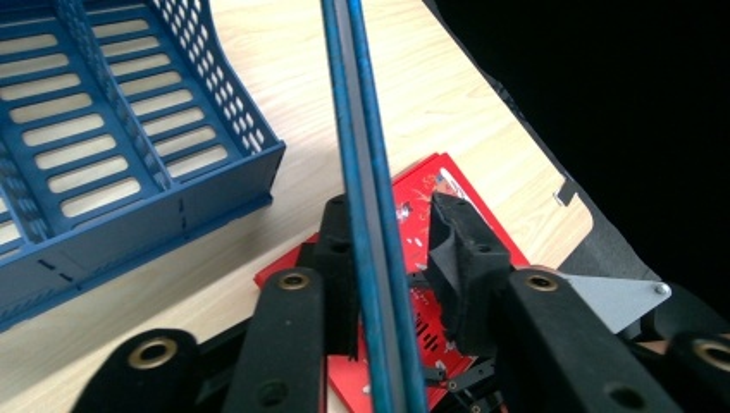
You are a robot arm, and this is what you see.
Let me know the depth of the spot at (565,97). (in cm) About 113.9 centimetres.
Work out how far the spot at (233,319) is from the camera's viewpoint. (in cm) About 31.2 centimetres.
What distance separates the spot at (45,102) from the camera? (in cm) About 32.3 centimetres.
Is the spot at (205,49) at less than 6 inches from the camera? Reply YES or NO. NO.
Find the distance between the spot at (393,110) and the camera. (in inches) About 18.2 inches.
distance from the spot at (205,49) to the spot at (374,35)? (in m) About 0.254 metres.
